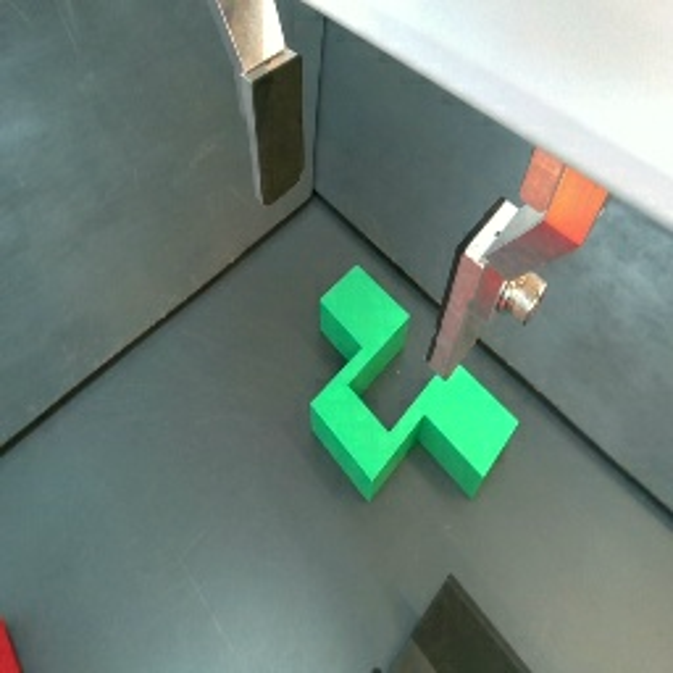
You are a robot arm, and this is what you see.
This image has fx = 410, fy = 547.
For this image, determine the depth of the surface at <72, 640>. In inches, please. About 10 in.
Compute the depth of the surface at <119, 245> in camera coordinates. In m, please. About 0.34 m.
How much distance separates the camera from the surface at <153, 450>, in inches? About 12 in.
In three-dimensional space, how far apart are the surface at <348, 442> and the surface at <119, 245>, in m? About 0.23 m.
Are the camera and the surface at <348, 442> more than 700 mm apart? No.
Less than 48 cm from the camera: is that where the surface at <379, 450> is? Yes.
